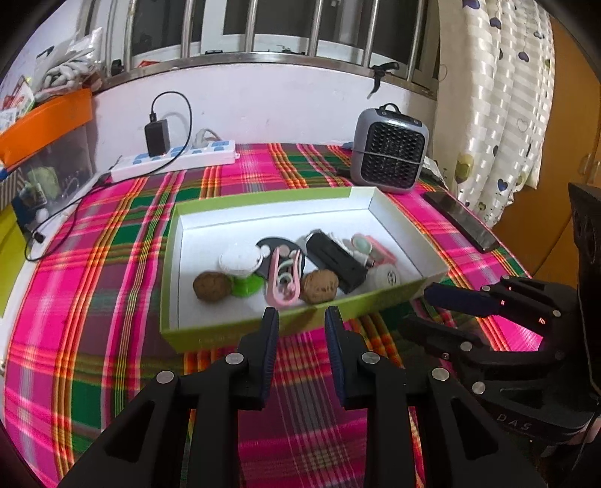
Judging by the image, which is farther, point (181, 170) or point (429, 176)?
point (429, 176)

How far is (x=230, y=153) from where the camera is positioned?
0.369 m

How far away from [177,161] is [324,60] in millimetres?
382

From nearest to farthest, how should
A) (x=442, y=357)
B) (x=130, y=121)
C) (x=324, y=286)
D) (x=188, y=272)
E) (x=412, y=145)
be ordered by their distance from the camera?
1. (x=442, y=357)
2. (x=324, y=286)
3. (x=188, y=272)
4. (x=412, y=145)
5. (x=130, y=121)

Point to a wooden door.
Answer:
(571, 149)

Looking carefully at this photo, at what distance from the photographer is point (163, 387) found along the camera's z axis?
5.8 centimetres

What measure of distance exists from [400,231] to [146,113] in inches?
21.34

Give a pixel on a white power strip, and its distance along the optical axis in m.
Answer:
[179,163], 0.350 m

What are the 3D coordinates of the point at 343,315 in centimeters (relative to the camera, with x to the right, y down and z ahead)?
(3.1, 4.5, 16.5)

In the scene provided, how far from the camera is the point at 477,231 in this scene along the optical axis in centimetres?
30.1

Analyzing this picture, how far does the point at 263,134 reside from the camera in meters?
0.472

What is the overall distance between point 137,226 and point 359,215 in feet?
0.935

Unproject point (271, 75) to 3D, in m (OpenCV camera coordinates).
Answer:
(-0.063, -0.383, 0.382)

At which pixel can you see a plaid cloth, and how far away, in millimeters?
(112, 262), 190 millimeters

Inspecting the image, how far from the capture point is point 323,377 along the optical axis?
0.144 metres

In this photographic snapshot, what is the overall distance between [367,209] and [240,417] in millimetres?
278

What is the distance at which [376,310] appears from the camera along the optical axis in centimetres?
18.5

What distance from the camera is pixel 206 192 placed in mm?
301

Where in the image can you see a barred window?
(262, 29)

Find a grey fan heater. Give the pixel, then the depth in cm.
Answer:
[390,149], 30.4 cm

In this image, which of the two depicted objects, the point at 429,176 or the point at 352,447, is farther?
the point at 429,176

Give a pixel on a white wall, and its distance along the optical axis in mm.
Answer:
[282,109], 443 mm

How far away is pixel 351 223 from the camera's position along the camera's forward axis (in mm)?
273
